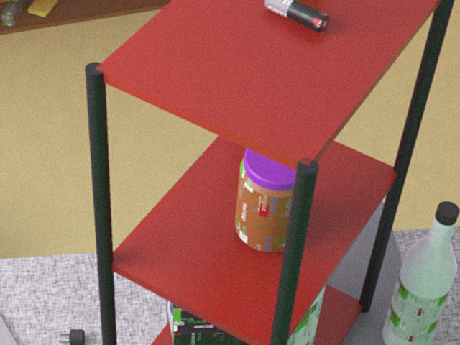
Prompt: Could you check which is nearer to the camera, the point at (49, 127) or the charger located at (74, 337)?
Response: The charger located at (74, 337).

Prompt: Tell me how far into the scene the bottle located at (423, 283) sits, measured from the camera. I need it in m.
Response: 1.37 metres.

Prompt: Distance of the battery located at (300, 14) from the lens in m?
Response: 1.03 metres.

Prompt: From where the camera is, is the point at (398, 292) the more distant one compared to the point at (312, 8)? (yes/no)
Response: Yes.

